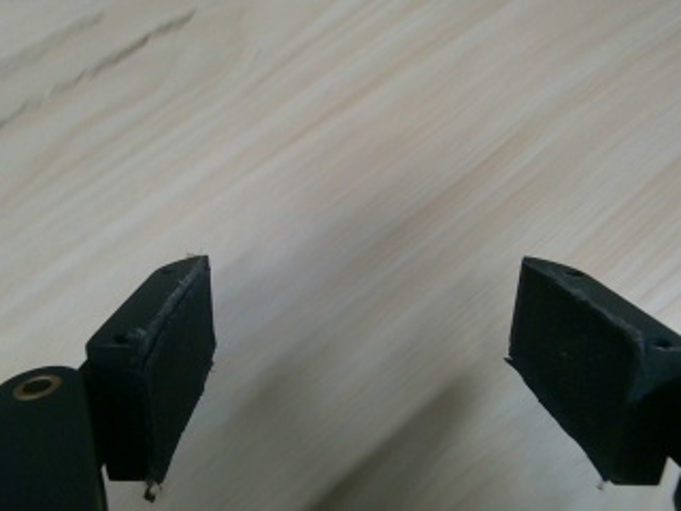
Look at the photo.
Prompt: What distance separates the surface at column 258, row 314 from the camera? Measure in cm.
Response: 13.3 centimeters

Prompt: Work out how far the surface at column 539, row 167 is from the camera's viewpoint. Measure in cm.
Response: 15.0 centimeters

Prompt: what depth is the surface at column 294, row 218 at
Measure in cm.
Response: 14.4 centimeters

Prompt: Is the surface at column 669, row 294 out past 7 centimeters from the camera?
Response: yep

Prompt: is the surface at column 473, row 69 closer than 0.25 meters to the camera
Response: yep

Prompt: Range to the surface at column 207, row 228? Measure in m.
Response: 0.143 meters

